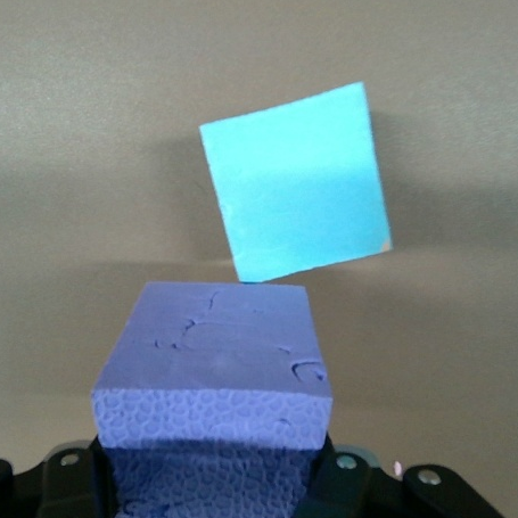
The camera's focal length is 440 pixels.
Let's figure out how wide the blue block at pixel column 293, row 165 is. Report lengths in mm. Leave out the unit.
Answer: 57
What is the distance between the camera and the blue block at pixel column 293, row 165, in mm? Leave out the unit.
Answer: 157
